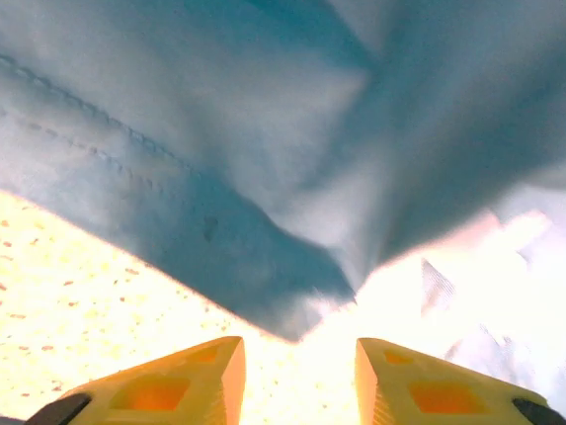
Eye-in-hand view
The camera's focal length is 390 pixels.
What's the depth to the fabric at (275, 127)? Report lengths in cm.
8.9 centimeters.

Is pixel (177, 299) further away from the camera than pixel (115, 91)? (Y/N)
Y.

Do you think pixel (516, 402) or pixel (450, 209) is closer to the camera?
Pixel (516, 402).

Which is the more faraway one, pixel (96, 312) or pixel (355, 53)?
Pixel (96, 312).

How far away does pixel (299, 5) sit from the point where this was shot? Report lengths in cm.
7.2 centimeters.

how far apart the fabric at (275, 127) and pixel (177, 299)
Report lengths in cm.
7.0 centimeters.

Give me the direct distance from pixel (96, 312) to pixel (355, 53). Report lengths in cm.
11.2 centimeters.

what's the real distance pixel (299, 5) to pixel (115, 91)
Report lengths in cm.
4.1 centimeters.

